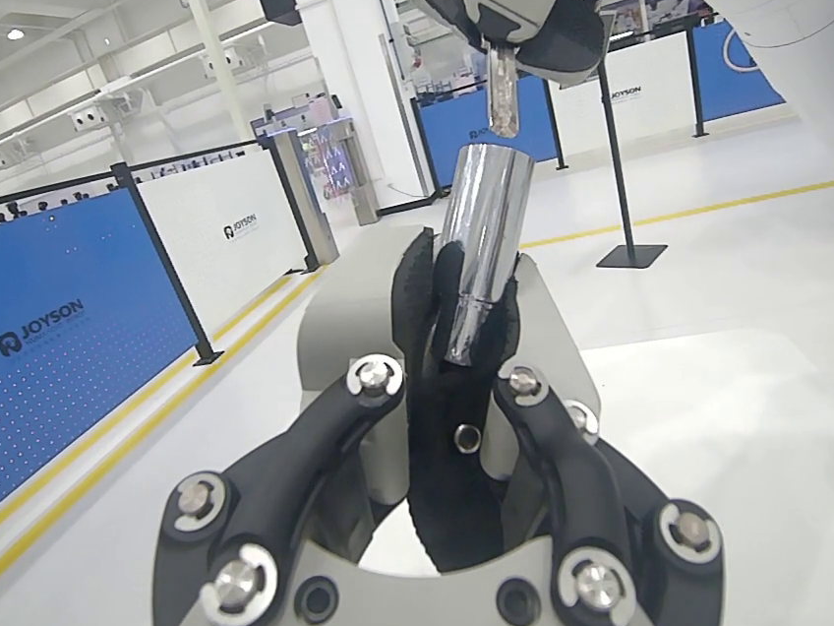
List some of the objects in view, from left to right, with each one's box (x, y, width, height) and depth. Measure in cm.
1. black stanchion post: [111, 162, 112, 204], 276.5 cm
2. white barrier panel: [140, 147, 166, 183], 316.8 cm
3. blue barrier panel: [419, 75, 138, 113], 531.0 cm
4. white barrier panel: [551, 33, 144, 123], 472.0 cm
5. black stanchion post: [596, 59, 71, 210], 243.8 cm
6. blue barrier panel: [692, 21, 92, 100], 454.1 cm

